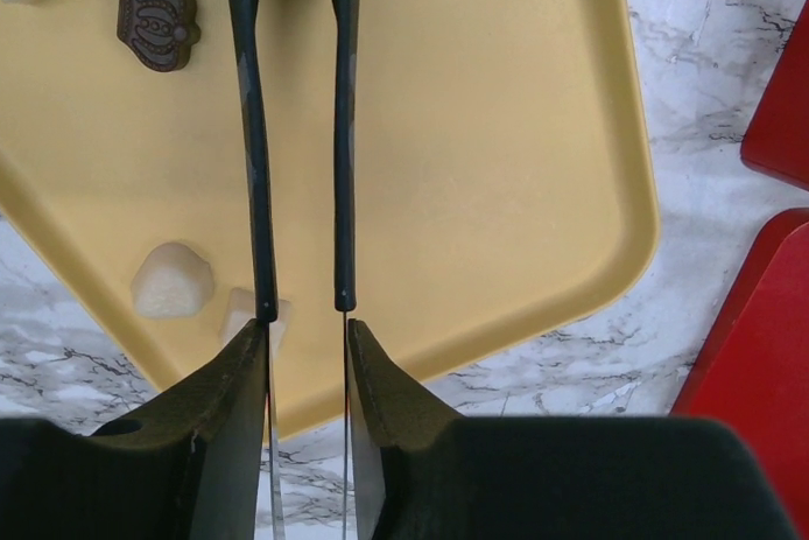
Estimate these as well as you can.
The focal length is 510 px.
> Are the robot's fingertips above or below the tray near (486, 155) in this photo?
Below
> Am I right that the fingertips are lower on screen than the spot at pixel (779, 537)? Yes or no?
No
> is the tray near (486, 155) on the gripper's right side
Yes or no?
Yes
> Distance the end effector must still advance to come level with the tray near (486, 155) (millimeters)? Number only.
76
